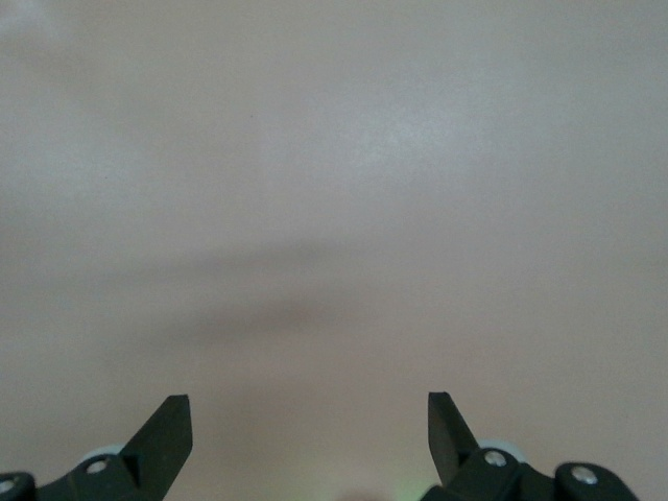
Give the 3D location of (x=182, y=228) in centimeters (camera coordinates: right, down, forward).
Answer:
(-24.1, -3.8, 62.9)

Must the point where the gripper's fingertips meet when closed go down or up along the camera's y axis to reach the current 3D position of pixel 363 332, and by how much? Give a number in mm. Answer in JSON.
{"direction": "down", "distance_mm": 70}

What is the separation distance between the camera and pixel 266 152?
1.989 feet

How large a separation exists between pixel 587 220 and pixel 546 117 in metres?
0.169

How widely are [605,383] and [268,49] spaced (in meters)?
0.747

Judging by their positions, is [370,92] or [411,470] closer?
[370,92]

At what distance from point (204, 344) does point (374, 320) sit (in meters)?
0.282

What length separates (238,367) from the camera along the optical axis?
668mm

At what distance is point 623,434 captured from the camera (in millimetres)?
675

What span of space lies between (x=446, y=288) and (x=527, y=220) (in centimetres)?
16.0

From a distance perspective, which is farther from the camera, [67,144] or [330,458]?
[330,458]

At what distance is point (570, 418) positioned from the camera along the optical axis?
0.672m

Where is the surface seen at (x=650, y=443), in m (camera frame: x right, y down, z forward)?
(0.529, 0.322, 0.676)

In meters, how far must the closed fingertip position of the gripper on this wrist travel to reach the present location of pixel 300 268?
0.476

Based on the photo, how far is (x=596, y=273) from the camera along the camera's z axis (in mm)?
625

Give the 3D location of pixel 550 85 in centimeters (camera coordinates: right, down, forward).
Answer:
(31.1, -24.3, 58.1)

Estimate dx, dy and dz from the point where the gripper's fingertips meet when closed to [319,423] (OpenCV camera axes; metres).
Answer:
(-0.018, 0.230, 0.518)

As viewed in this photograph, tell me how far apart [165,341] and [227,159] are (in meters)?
0.316

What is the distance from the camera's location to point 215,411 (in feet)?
2.237

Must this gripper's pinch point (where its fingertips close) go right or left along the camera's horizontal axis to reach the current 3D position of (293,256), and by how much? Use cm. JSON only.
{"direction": "left", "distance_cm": 5.6}

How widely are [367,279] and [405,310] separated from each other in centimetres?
7.9

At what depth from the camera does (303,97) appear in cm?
59.2

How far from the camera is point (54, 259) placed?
2.115ft

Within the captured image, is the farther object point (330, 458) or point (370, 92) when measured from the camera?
point (330, 458)

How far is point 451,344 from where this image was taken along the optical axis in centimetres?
65.3
